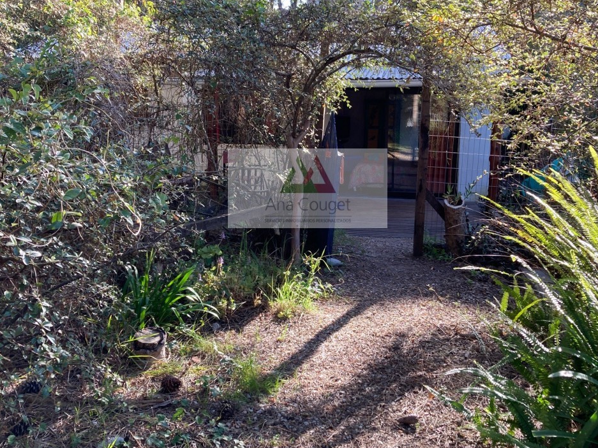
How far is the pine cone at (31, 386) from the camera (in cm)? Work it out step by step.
Edges: (17, 387), (41, 387)
True span ≈ 14.3 cm
Span in the image = 41 − 17 = 24 px
Focal length ≈ 510 px
Distance from the camera = focal length × true span / span in the image = 510 × 14.3 / 24 = 303.9 cm
